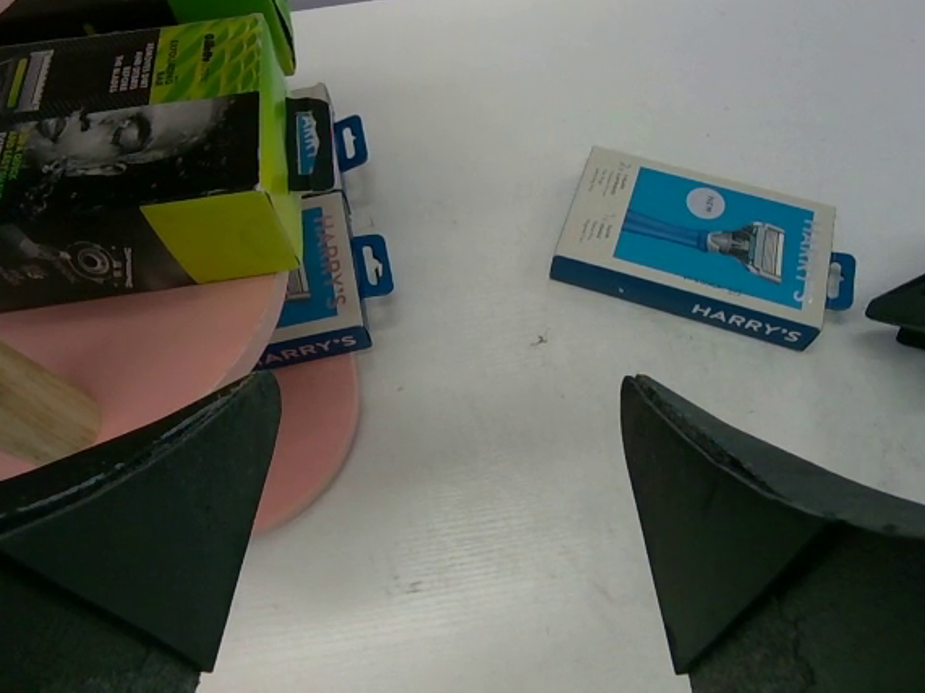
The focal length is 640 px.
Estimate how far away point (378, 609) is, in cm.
38.4
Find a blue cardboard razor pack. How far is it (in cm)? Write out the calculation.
Pixel: (726, 255)
Edge pixels: (573, 207), (852, 290)
Apparent span = sqrt((852 - 573)^2 + (290 - 207)^2) = 291 px
True span ≈ 20.9 cm
Depth = focal length * true span / apparent span = 640 * 20.9 / 291 = 46.0 cm
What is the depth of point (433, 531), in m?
0.405
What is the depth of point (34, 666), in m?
0.069
